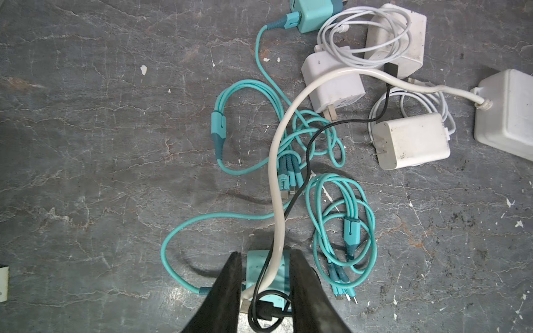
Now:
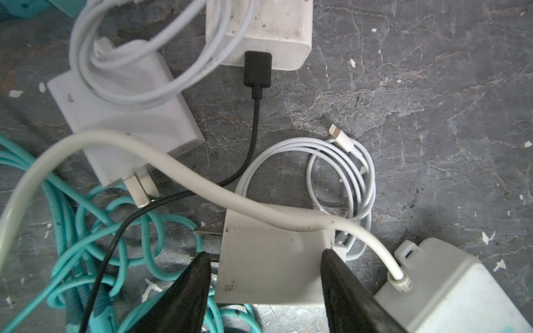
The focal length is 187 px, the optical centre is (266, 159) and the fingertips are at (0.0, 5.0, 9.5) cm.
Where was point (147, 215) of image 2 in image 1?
[331, 128]
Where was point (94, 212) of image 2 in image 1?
[302, 119]
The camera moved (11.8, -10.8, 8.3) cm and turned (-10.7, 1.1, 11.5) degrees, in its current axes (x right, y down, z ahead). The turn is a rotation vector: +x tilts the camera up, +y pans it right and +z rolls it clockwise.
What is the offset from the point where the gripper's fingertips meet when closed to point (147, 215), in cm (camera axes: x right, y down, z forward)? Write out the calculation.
Match in image 1: (331, 128)
Lens distortion: small
Corrected for the turn = (331, 128) rotated by (10.7, -1.1, -11.5) degrees = (319, 78)
Disparity in x = 319 − 147 = 172 px
Pixels from centre = 319 − 266 = 53 px
Depth = (focal length × move right − pixels from centre × move ahead) ÷ disparity = (187 × 11.8 − 53 × 8.3) ÷ 172 = (2206.6 − 439.9) ÷ 172 = 1766.7 ÷ 172 = 10.3 cm
Right of the camera ≈ -6.6 cm
Down from the camera ≈ 2.9 cm
From the fingertips = (right, down, depth) − fingertips = (-6.6, 2.9, 10.3) − (0.0, 5.0, 9.5) = (-6.6, -2.1, 0.8) cm
Between the fingers? no
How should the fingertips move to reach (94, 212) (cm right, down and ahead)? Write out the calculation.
Match in image 1: (302, 119)
Lens distortion: small
Corrected for the turn = (302, 119) rotated by (10.7, -1.1, -11.5) degrees = (288, 74)
Disparity in x = 288 − 94 = 194 px
Pixels from centre = 288 − 266 = 22 px
Depth = (focal length × move right − pixels from centre × move ahead) ÷ disparity = (187 × 11.8 − 22 × 8.3) ÷ 194 = (2206.6 − 182.6) ÷ 194 = 2024 ÷ 194 = 10.4 cm
Right of the camera ≈ -9.6 cm
Down from the camera ≈ 2.8 cm
From the fingertips = (right, down, depth) − fingertips = (-9.6, 2.8, 10.4) − (0.0, 5.0, 9.5) = (-9.6, -2.2, 0.9) cm
Between the fingers? no
